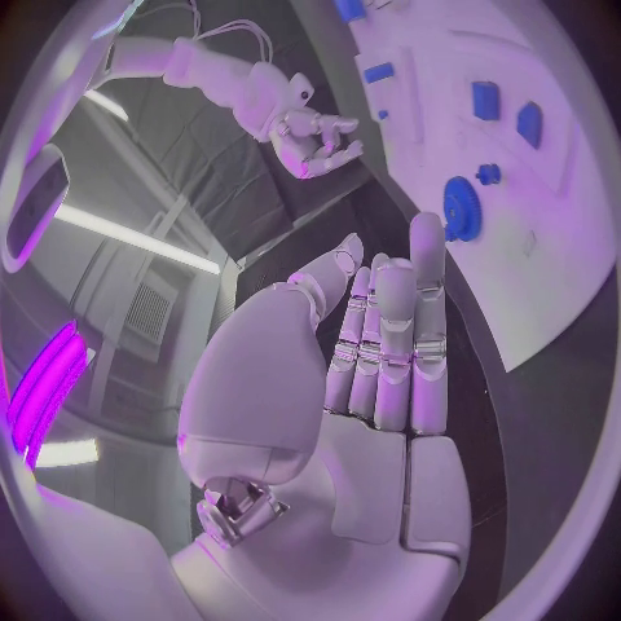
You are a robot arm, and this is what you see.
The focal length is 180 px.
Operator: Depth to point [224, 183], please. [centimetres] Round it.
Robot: Estimated at 91 centimetres.
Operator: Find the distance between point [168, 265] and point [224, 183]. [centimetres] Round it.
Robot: It comes to 152 centimetres.
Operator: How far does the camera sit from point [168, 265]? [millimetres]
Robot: Point [168, 265] sits about 1757 millimetres away.
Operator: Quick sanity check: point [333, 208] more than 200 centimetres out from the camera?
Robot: No.
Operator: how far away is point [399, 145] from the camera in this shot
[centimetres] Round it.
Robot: 21 centimetres or so.
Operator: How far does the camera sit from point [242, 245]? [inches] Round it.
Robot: Its depth is about 50 inches.
